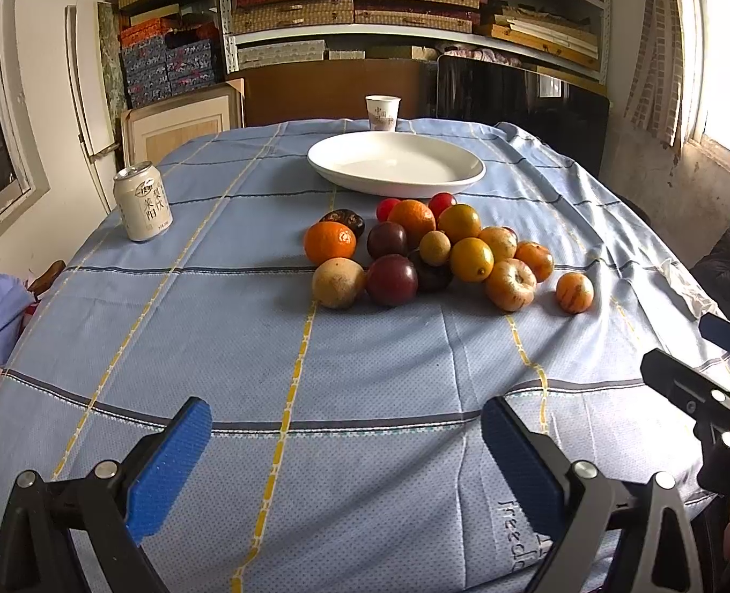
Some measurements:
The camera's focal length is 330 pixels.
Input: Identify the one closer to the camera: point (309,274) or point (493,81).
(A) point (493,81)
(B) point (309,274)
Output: (B) point (309,274)
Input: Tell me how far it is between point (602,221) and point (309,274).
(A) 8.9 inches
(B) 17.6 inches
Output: (B) 17.6 inches
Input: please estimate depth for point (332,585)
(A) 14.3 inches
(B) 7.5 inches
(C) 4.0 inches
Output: (C) 4.0 inches
